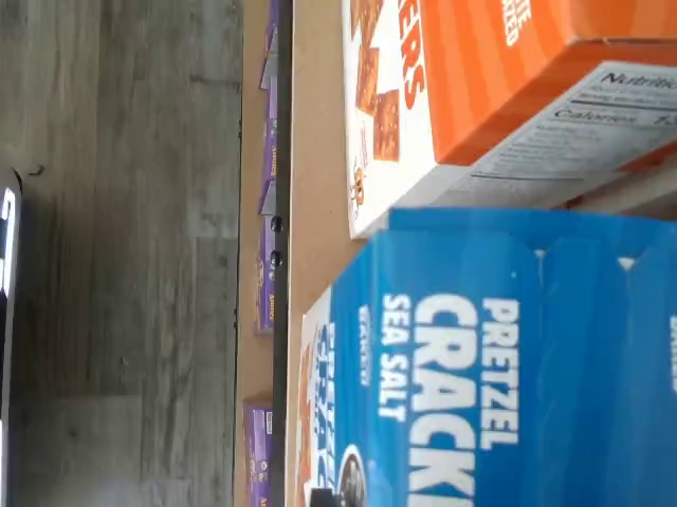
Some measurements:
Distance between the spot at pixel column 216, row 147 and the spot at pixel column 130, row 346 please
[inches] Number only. 14.1
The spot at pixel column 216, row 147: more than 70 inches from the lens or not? Nope
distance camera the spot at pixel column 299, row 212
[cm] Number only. 33.1
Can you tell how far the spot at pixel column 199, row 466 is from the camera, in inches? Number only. 38.8
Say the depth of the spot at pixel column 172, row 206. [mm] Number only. 1052
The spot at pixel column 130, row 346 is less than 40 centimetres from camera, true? Nope
